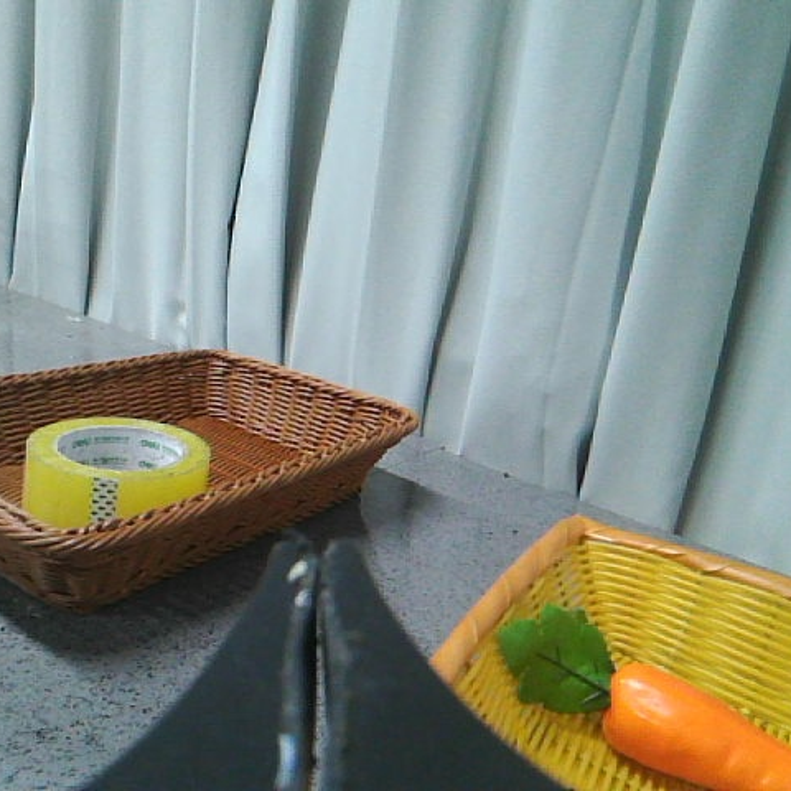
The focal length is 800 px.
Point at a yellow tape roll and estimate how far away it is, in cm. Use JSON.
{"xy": [89, 470], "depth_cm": 45.0}
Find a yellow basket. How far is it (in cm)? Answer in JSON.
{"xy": [742, 630], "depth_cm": 42.1}
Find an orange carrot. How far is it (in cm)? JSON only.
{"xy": [664, 724], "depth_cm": 34.6}
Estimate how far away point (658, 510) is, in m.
0.647
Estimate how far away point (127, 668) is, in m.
0.392
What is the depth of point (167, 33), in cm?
90.3
